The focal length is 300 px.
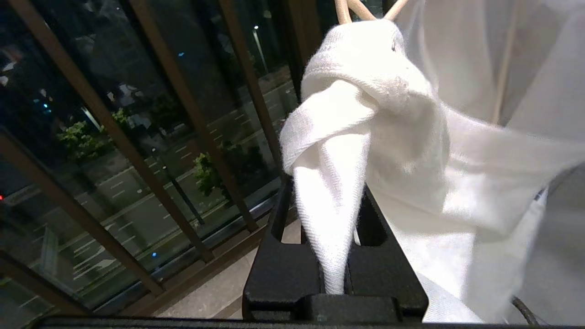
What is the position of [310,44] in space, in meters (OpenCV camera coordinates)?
(0.040, -0.269, 0.648)

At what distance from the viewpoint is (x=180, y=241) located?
689mm

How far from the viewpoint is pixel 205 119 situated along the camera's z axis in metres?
0.609

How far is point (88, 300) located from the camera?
624 millimetres

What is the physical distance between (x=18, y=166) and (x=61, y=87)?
0.140 metres

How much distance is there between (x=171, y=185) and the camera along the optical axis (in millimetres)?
625

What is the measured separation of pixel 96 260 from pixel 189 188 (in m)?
0.228

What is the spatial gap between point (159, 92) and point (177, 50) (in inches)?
3.18

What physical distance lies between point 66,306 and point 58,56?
0.475 meters

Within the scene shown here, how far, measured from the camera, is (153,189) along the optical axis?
58.4 centimetres

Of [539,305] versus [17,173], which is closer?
[17,173]

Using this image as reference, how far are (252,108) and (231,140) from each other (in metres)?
0.085

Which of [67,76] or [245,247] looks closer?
[67,76]

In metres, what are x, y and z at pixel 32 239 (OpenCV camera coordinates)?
(-0.455, 0.125, 0.520)

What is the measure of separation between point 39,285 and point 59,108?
0.333 m

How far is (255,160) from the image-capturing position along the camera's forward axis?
718mm

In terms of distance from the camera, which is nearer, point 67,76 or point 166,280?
point 67,76

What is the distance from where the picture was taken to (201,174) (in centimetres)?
65.3

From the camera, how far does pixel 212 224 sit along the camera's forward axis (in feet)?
2.391

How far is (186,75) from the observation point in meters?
0.553

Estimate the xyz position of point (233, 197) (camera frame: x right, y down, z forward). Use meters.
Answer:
(-0.135, 0.069, 0.695)
